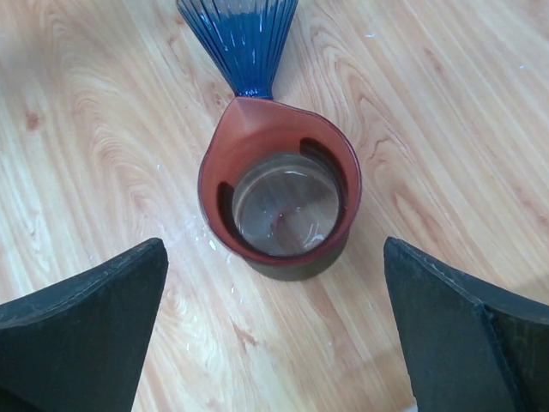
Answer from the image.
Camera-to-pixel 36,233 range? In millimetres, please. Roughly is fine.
approx. 305 mm

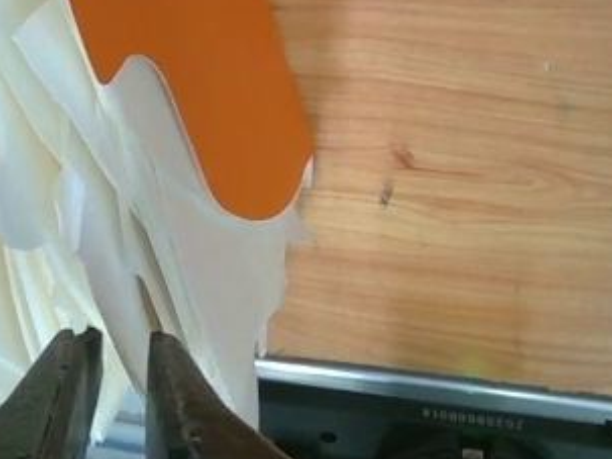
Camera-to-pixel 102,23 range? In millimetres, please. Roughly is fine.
approx. 131 mm

